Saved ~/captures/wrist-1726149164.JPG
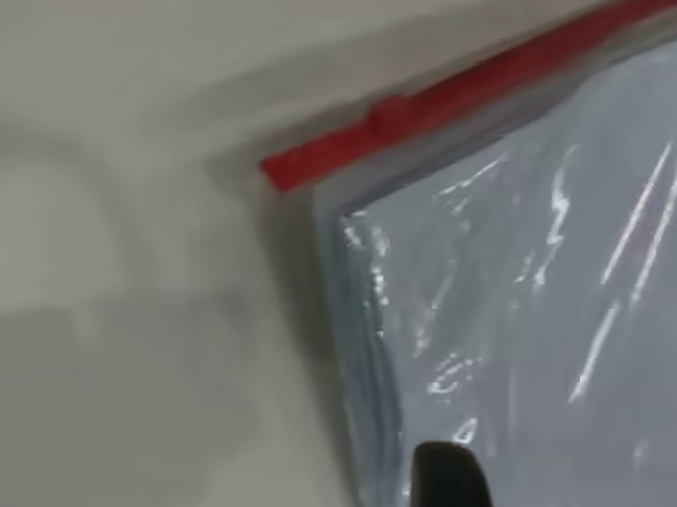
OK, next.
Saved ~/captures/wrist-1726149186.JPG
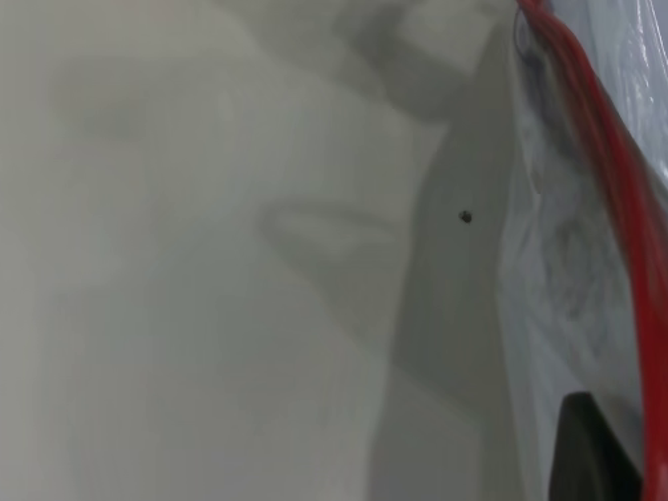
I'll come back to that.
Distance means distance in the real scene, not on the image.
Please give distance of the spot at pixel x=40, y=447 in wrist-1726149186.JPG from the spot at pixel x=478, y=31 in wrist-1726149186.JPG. That's roughly 226 mm.
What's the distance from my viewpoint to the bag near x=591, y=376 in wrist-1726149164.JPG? The depth is 295 mm.
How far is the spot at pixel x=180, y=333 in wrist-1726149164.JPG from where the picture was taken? Somewhere near 246 mm.
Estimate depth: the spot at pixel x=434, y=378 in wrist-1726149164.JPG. It's 264 mm away.
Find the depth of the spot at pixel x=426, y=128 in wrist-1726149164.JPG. 262 mm, roughly.
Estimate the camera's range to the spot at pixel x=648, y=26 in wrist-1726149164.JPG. The spot at pixel x=648, y=26 in wrist-1726149164.JPG sits about 313 mm away.
